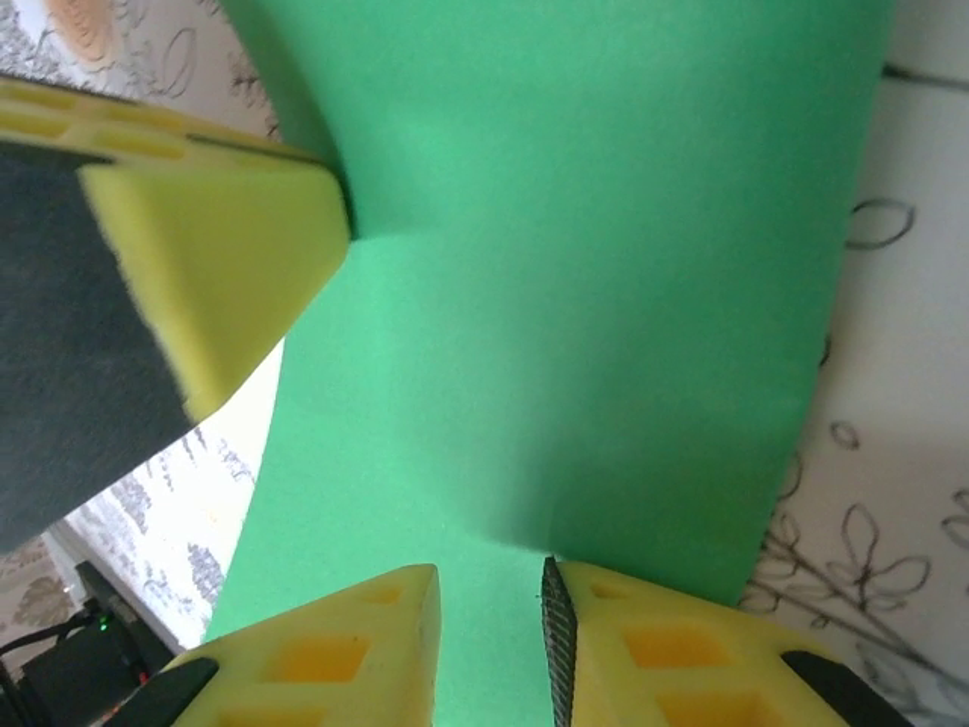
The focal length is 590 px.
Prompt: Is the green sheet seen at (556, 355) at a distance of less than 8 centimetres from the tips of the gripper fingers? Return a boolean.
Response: true

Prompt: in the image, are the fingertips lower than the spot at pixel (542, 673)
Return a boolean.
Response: false

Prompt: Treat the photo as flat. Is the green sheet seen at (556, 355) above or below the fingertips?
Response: above

